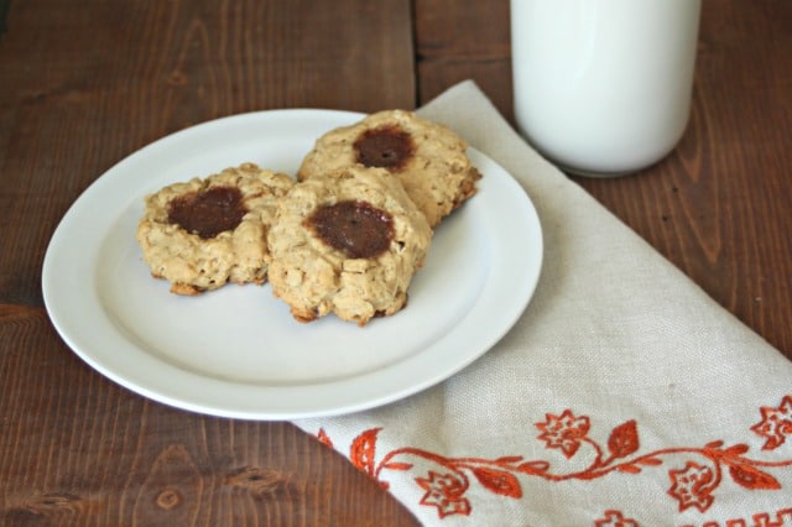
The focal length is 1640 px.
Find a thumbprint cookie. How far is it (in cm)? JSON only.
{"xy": [402, 158], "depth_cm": 67.7}
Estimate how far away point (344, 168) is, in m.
0.653
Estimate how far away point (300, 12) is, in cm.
84.3
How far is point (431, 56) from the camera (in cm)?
81.3
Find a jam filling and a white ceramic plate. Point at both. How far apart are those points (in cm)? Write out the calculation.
Jam filling: pixel (353, 228), depth: about 63.4 cm
White ceramic plate: pixel (258, 325), depth: about 63.8 cm
Difference across the image: about 5.3 cm
Depth difference = 63.8 - 63.4 = 0.4 cm
Straight-line distance = sqrt(difference across the image^2 + depth difference^2) = sqrt(5.3^2 + 0.4^2) = 5.3 cm
